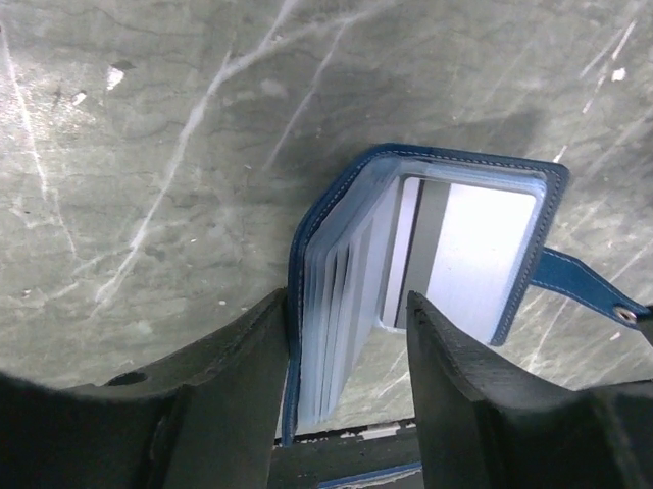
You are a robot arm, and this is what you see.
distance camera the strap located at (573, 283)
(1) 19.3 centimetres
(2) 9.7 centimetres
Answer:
(1)
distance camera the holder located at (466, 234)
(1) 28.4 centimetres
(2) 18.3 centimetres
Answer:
(2)
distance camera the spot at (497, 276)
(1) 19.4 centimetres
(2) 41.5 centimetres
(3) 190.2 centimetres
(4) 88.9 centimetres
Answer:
(1)
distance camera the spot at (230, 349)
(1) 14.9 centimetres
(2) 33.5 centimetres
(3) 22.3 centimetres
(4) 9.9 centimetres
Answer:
(4)
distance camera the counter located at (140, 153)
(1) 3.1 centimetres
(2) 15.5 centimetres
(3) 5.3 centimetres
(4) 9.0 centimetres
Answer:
(2)
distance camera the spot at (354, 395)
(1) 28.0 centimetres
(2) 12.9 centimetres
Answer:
(1)
